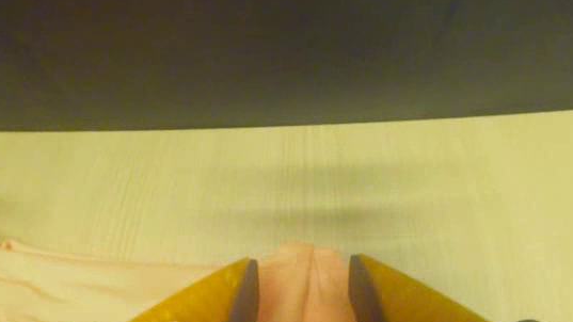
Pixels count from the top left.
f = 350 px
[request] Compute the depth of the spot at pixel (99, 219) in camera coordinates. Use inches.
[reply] roughly 9.1 inches
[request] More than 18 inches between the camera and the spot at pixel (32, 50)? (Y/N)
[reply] N
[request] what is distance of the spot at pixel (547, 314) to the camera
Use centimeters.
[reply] roughly 14.7 centimeters
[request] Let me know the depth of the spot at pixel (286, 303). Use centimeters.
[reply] roughly 18.0 centimeters
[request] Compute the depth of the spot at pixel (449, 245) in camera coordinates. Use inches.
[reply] roughly 7.7 inches
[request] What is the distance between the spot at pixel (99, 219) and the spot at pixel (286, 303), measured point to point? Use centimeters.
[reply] roughly 15.5 centimeters
